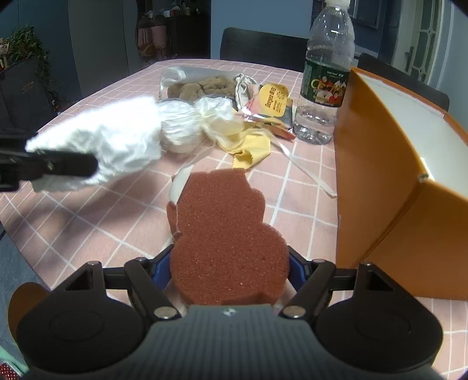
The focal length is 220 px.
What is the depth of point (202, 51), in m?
2.946
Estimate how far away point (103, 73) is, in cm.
193.5
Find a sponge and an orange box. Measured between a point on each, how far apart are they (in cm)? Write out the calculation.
Sponge: pixel (228, 257), depth ≈ 11.7 cm
Orange box: pixel (402, 150), depth ≈ 10.0 cm
Difference across the image ≈ 12.0 cm
Depth difference = 11.7 - 10.0 = 1.7 cm
Total distance = √(difference across the image² + depth difference²) = √(12.0² + 1.7²) = 12.1 cm
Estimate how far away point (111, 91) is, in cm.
47.0
